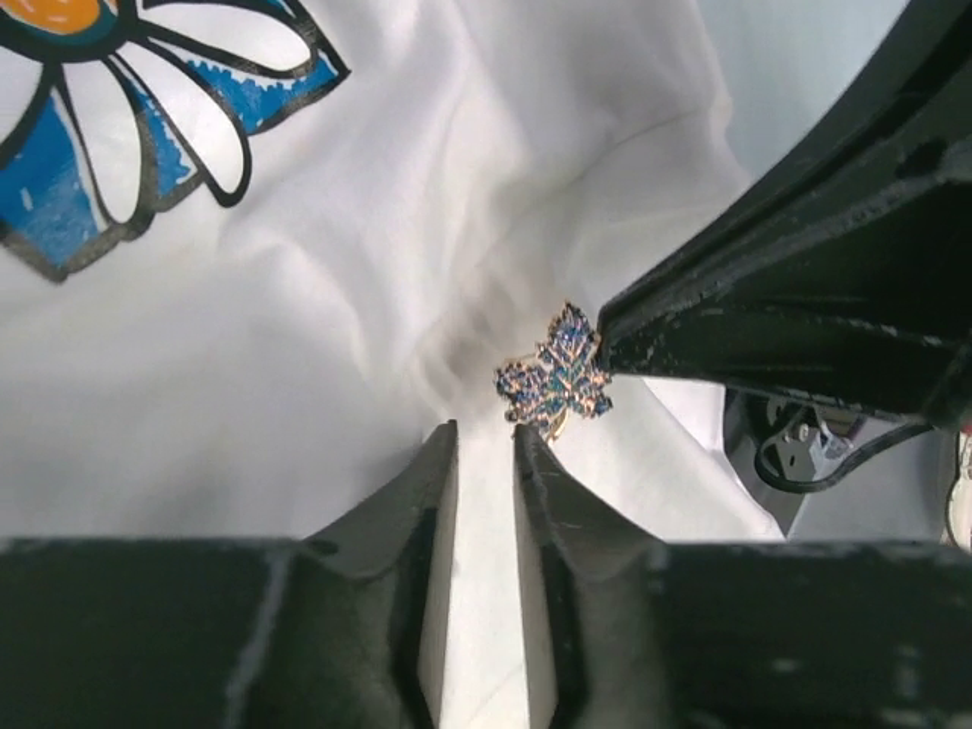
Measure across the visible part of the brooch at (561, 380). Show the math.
True size ≈ 3.1 cm
Opposite edges: (518, 423), (597, 346)
Apparent size = √((597 - 518)² + (423 - 346)²) = 110 px
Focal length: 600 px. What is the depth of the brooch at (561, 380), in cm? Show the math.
Distance from the camera = focal length × true size / apparent size = 600 × 3.1 / 110 = 16.9 cm
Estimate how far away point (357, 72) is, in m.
0.130
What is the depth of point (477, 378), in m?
0.171
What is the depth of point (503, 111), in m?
0.157
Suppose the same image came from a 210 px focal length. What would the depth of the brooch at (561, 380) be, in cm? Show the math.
Distance from the camera = focal length × true size / apparent size = 210 × 3.1 / 110 = 5.9 cm
